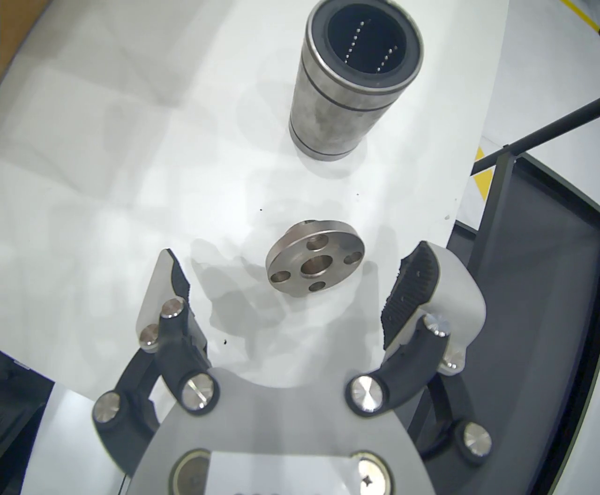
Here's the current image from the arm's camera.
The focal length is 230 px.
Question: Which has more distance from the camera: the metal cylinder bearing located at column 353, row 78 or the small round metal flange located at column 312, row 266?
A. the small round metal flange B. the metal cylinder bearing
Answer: A

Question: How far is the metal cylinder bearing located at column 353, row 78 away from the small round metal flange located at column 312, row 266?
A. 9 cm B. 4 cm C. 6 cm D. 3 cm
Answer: A

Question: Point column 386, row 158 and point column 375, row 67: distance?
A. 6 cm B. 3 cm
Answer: A

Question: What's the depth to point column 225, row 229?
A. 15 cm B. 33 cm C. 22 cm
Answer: A

